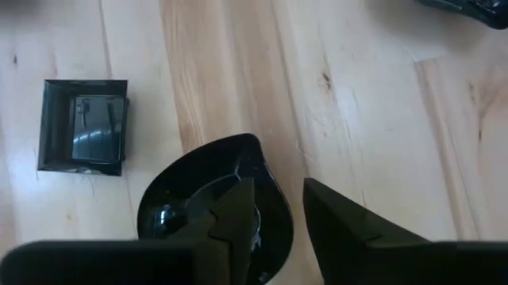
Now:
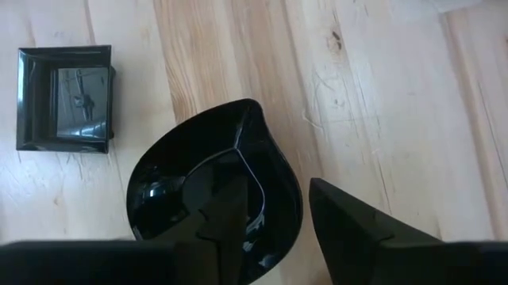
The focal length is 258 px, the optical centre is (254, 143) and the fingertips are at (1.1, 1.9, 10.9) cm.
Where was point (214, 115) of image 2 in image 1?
[218, 146]
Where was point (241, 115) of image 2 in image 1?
[242, 147]
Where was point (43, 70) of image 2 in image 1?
[64, 99]
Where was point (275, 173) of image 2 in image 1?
[269, 198]
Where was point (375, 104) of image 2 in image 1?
[358, 137]
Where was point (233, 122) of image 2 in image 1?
[235, 153]
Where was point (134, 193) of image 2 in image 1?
[147, 214]
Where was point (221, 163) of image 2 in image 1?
[223, 189]
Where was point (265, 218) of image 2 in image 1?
[261, 240]
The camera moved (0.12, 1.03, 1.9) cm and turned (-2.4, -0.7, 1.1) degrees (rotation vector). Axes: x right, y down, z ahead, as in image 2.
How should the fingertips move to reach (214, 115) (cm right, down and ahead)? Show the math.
Match in image 1: (218, 146)
Lens distortion: small
With the camera's turn undone = (218, 146) rotated by (2.4, 0.7, -1.1) degrees = (221, 136)
Disparity in y = 136 - 115 = 21 px
Pixels from centre = 136 - 143 = -7 px
Depth = (focal length * move down - pixels from centre * move ahead) / disparity = (258 * 1.03 - (-7) * 1.9) / 21 = (265.74 - (-13.3)) / 21 = 279.04 / 21 = 13.3 cm
Right of the camera = (x - centre x) * depth / focal length = (214 - 254) * 13.3 / 258 = -2.1 cm
Down from the camera = (y - centre y) * depth / focal length = (115 - 143) * 13.3 / 258 = -1.4 cm
From the fingertips = (right, down, depth) - fingertips = (-2.1, -1.4, 13.3) - (1.1, 1.9, 10.9) = (-3.2, -3.3, 2.4) cm
Between the fingers? no
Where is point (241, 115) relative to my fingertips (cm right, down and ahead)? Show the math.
Match in image 1: (242, 147)
Lens distortion: small
With the camera's turn undone = (242, 147) rotated by (2.4, 0.7, -1.1) degrees = (245, 136)
Disparity in y = 136 - 115 = 21 px
Pixels from centre = 136 - 143 = -7 px
Depth = (focal length * move down - pixels from centre * move ahead) / disparity = (258 * 1.03 - (-7) * 1.9) / 21 = (265.74 - (-13.3)) / 21 = 279.04 / 21 = 13.3 cm
Right of the camera = (x - centre x) * depth / focal length = (241 - 254) * 13.3 / 258 = -0.7 cm
Down from the camera = (y - centre y) * depth / focal length = (115 - 143) * 13.3 / 258 = -1.4 cm
From the fingertips = (right, down, depth) - fingertips = (-0.7, -1.4, 13.3) - (1.1, 1.9, 10.9) = (-1.8, -3.3, 2.4) cm
Between the fingers? no
